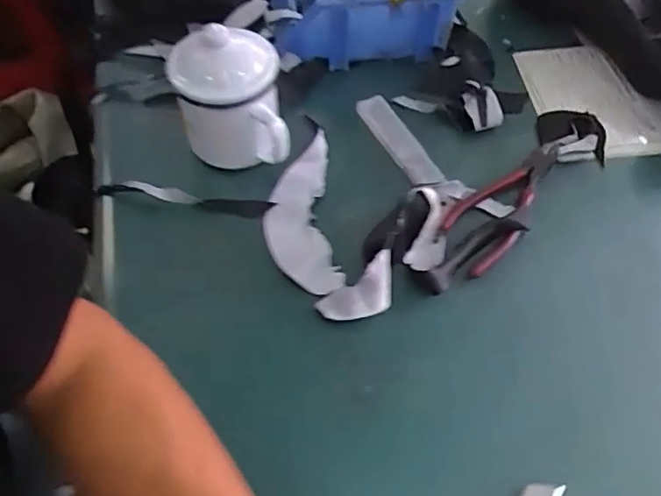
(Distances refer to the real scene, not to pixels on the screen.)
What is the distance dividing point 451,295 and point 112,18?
49.1 centimetres

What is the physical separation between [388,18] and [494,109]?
5.13 inches

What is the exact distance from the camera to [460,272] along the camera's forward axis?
1.471ft

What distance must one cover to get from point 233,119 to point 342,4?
164mm

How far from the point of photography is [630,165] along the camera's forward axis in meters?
0.510

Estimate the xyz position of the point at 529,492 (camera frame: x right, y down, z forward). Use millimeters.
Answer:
(121, 149, 353)

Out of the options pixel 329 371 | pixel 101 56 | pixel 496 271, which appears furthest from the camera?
pixel 101 56

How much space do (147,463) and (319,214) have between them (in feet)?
0.789

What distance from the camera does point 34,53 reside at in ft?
4.559

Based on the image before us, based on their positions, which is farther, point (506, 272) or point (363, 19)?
point (363, 19)

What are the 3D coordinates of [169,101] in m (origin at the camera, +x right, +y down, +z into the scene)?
(-0.151, -0.138, 0.547)

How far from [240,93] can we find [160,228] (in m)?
0.133

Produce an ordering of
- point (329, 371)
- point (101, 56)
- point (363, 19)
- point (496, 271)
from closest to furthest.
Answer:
point (329, 371) → point (496, 271) → point (363, 19) → point (101, 56)

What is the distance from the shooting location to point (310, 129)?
0.547 meters

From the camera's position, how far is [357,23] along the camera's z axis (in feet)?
1.786

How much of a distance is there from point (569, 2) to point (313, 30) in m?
0.279

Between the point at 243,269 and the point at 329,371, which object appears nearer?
the point at 329,371

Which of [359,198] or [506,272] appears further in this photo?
[359,198]

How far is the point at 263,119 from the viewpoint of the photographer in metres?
0.462

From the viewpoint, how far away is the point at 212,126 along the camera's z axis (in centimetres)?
46.8

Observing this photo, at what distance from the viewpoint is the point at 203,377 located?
397 mm

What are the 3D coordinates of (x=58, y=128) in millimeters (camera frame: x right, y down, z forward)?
(-442, -194, 943)

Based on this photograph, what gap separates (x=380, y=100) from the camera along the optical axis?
0.546m
